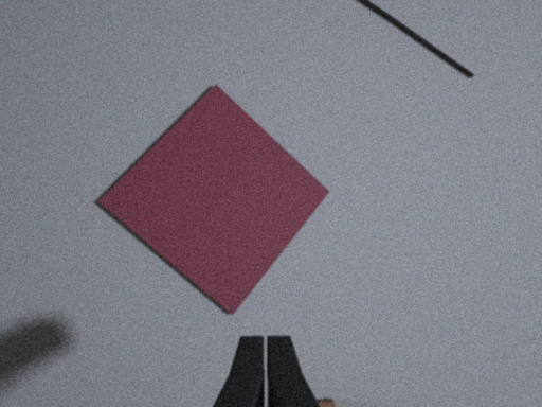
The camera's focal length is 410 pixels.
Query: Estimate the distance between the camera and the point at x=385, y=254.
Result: approx. 24.6 cm
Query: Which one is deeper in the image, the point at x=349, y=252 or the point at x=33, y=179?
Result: the point at x=349, y=252
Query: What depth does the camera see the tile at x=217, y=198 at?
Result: approx. 21.6 cm
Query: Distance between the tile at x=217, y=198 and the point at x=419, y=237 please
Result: approx. 12.8 cm
